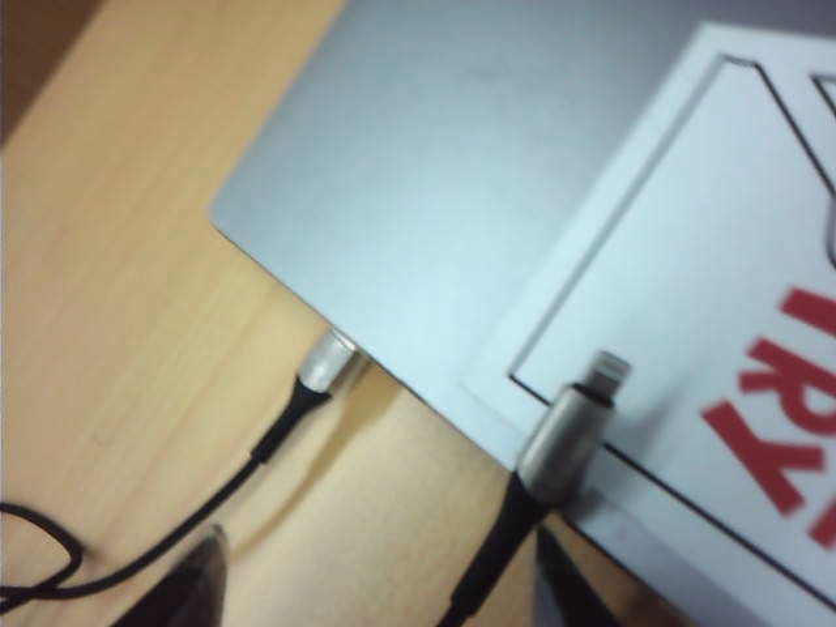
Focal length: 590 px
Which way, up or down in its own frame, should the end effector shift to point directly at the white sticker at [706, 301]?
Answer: Up
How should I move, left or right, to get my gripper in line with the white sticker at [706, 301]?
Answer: Right
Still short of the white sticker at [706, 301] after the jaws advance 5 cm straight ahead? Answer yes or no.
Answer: No
